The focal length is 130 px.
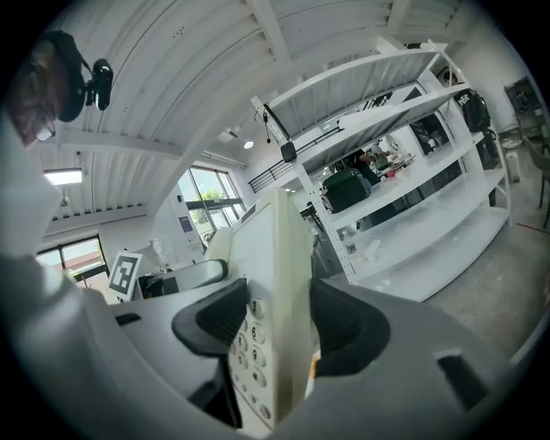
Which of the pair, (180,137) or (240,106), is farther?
(180,137)

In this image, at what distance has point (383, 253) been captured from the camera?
0.692 m

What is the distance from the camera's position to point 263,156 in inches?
267.78

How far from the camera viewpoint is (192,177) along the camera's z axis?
459.5cm

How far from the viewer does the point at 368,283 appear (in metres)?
1.055

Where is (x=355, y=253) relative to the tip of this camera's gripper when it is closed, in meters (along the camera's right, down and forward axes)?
(0.564, 0.207, 0.704)

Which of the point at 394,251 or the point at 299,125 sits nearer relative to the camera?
the point at 394,251

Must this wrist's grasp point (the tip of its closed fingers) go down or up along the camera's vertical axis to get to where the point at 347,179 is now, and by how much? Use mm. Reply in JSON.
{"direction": "up", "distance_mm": 307}

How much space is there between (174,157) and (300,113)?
1.904m

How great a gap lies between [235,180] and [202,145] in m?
5.383

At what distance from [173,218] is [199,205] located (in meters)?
1.413

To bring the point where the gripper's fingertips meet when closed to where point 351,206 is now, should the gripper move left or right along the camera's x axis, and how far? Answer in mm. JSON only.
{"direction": "right", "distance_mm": 518}

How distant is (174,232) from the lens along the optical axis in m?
2.885

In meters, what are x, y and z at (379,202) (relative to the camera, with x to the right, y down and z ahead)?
(0.559, -0.079, 0.591)

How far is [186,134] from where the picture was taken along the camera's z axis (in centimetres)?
152.4

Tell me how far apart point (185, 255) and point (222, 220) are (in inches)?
96.93

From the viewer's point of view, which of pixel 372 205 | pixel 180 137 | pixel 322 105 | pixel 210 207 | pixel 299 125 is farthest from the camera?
pixel 210 207

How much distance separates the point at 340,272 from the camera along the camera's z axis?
1.334 metres

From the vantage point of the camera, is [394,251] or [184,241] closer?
[394,251]

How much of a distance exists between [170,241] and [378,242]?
3.913m

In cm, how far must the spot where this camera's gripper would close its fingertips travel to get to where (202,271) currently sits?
7.1

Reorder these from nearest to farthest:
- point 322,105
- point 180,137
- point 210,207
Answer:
point 322,105, point 180,137, point 210,207

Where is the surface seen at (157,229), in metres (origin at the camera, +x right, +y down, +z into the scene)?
(-2.904, 0.295, 2.525)

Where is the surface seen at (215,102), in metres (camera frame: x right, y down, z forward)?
(-0.807, -1.521, 1.295)

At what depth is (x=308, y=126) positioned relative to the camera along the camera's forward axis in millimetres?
1152

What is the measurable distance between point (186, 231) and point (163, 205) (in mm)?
973

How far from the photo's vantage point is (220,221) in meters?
5.080
